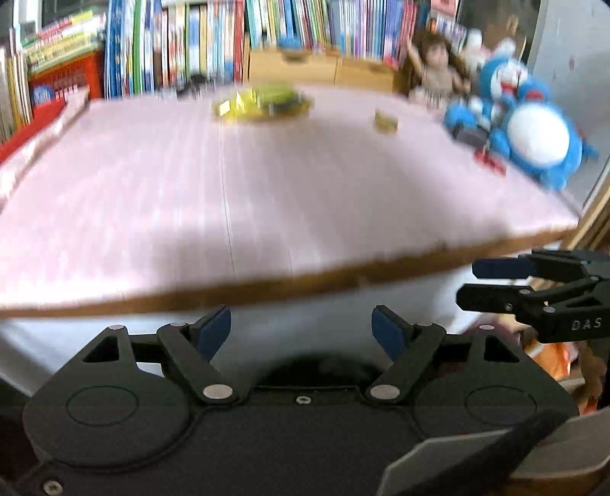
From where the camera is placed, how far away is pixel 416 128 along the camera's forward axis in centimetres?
50.5

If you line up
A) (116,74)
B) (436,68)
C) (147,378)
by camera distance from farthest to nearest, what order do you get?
(436,68) → (116,74) → (147,378)

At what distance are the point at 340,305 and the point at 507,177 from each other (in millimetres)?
394

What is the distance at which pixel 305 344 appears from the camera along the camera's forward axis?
0.378 m

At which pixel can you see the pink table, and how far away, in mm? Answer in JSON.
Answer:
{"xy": [267, 198], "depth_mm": 272}

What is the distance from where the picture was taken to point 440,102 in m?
0.658

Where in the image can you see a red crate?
[73,76]

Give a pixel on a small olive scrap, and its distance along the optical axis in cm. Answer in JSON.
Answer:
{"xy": [386, 121], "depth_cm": 45.1}

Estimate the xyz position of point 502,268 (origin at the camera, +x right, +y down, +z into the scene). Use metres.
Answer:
(0.161, 0.022, 0.190)

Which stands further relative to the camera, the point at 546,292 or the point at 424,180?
the point at 424,180

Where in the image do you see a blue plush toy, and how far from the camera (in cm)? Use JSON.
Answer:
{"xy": [534, 134], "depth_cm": 40.4}

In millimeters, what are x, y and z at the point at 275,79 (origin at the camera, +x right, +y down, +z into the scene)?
(-72, -414, 649)

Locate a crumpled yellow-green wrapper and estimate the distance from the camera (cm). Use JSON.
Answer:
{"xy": [263, 102], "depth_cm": 37.8}

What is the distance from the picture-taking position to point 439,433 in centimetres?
4.2

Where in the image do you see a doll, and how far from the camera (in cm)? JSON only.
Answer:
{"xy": [439, 73], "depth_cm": 61.2}

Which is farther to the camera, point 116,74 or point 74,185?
point 116,74

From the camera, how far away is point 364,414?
0.052m

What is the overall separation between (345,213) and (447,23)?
789mm

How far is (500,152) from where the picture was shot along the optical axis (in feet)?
1.609

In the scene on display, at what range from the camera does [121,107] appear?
463 millimetres

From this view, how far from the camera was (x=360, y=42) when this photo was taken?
644 mm

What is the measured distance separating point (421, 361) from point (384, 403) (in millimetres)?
22

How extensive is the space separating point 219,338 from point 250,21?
0.748 metres
